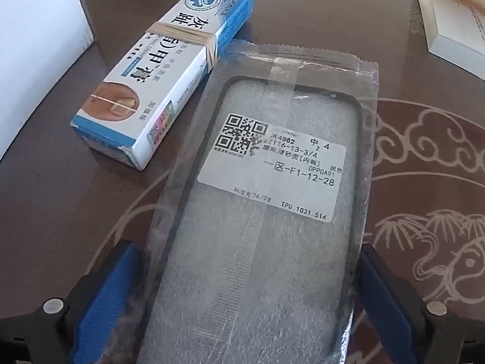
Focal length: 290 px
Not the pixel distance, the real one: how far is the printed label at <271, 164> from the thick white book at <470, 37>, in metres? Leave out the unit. 0.214
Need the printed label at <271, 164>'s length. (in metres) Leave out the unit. 0.059
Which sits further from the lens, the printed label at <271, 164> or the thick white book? thick white book
